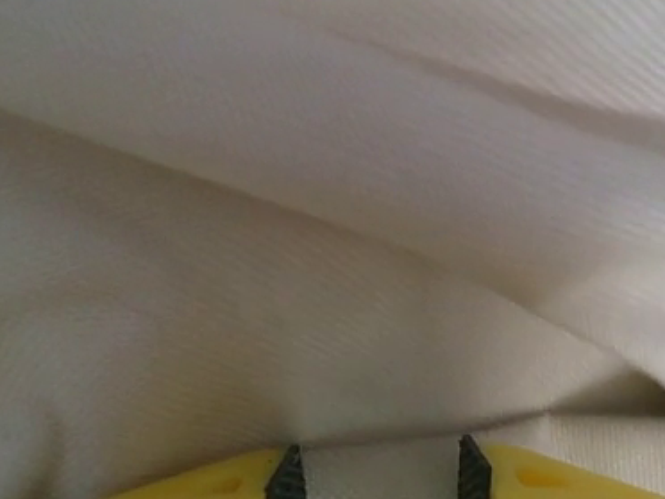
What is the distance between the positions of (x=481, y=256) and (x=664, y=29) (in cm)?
3.6

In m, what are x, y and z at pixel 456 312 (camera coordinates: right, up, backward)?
(0.017, -0.008, -0.094)

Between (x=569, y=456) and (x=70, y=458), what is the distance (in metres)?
0.066

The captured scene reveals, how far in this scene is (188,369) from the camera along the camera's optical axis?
88 mm

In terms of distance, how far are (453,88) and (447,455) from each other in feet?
0.167

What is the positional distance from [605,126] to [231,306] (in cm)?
5.2

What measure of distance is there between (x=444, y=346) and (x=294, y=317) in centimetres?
2.1

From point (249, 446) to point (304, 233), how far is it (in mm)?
29

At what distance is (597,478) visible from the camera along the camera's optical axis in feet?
0.255

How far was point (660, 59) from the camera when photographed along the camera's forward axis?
0.083 m

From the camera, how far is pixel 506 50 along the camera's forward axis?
8.1cm

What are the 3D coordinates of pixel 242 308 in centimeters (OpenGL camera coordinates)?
(-1.1, -0.7, -8.7)

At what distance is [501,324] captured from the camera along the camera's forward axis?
0.096 metres

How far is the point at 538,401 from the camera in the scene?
0.099 meters

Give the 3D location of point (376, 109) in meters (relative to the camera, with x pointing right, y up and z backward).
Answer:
(0.005, 0.016, -0.080)

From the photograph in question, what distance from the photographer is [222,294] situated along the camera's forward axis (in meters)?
0.086

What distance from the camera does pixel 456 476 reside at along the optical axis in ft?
0.327

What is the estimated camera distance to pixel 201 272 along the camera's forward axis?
0.280 feet
